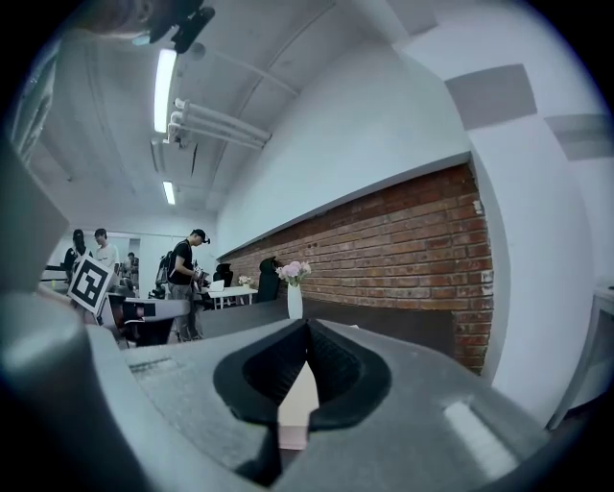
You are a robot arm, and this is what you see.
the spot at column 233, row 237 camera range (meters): 2.73
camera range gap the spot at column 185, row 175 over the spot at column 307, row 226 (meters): 1.41
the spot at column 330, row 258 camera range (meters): 1.08
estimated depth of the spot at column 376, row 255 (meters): 0.82
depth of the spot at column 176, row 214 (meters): 3.95
